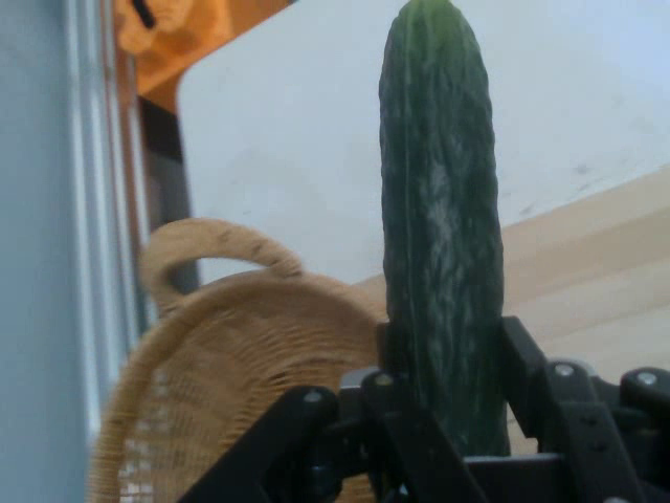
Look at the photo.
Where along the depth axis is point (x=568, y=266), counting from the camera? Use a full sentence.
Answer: Point (x=568, y=266) sits 0.348 m from the camera.
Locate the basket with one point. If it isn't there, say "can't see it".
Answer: (x=230, y=388)
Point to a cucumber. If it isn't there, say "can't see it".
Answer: (x=440, y=241)
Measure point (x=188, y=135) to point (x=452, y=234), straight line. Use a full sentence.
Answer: Point (x=452, y=234) lies at a distance from point (x=188, y=135) of about 0.411 m.
